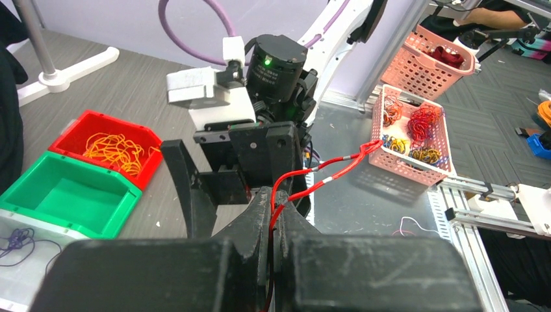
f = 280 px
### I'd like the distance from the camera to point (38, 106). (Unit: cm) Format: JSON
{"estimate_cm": 65.7}

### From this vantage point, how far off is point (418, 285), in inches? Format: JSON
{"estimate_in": 1.2}

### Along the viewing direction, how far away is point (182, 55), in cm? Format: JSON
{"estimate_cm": 85.3}

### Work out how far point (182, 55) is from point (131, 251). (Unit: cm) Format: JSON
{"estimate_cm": 92.0}

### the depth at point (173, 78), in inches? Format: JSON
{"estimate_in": 8.5}

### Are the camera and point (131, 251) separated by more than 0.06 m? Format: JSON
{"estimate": false}

